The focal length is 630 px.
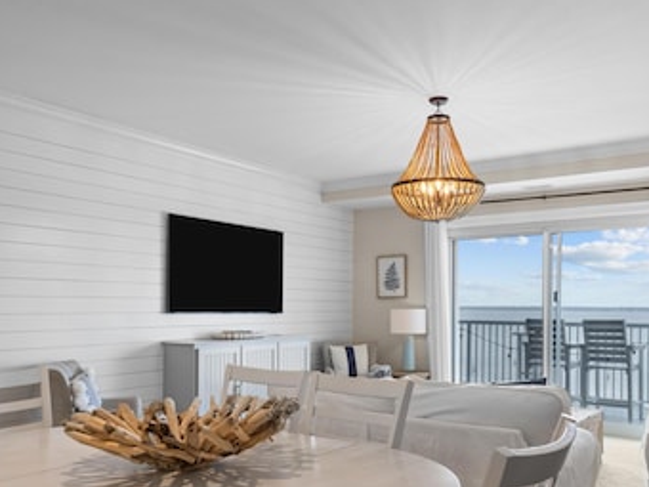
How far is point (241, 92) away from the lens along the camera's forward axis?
159 inches

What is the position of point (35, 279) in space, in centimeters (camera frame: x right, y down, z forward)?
(-188, 25, 421)

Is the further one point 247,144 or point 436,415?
point 247,144

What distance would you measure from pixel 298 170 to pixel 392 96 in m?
2.26

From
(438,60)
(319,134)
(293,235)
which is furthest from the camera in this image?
(293,235)

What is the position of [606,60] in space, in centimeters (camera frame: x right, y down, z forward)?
(149, -96, 342)

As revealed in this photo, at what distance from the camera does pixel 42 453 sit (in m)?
1.77

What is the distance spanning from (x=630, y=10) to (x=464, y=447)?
2.05 meters

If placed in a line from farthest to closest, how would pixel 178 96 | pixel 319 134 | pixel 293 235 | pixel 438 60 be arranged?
pixel 293 235 → pixel 319 134 → pixel 178 96 → pixel 438 60

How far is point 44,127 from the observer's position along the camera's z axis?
14.3 ft

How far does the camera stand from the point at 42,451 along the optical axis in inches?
70.5

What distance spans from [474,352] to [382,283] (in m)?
1.24

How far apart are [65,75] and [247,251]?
236 cm

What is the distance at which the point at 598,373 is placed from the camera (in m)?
5.91

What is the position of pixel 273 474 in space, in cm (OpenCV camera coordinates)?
(-13, 58, 154)

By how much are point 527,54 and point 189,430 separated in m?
2.72

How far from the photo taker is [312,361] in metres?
6.46

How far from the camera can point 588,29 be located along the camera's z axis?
307 cm

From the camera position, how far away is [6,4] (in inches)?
116

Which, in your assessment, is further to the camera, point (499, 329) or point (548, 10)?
point (499, 329)

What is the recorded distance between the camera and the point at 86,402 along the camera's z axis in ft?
12.0

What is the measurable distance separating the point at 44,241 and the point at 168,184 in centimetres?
117

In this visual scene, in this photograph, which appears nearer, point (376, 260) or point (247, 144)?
point (247, 144)
